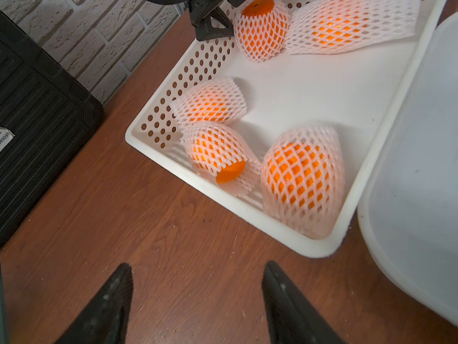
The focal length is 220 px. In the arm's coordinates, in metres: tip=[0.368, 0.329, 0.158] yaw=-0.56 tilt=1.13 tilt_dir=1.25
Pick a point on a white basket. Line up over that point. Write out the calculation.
White basket: at (346, 90)
Where the gripper would land: (268, 296)
Gap right in the image ≈ 0.127 m
Gap up in the image ≈ 0.193 m
Image right, in the arm's axes = (cos(yaw), sin(yaw)) = (cos(-0.56), sin(-0.56)) = (0.847, -0.531)
Image up, in the arm's axes = (-sin(yaw), cos(yaw)) = (0.531, 0.847)
Move = gap right × image right + gap up × image up = 0.127 × (0.847, -0.531) + 0.193 × (0.531, 0.847) = (0.210, 0.096) m
Target = tip + move = (0.368, 0.329) + (0.210, 0.096) = (0.578, 0.425) m
Length of the move = √(0.210² + 0.096²) = 0.231 m
Lined up before moving (within 0.02 m)? 0.231 ≥ 0.02, so no
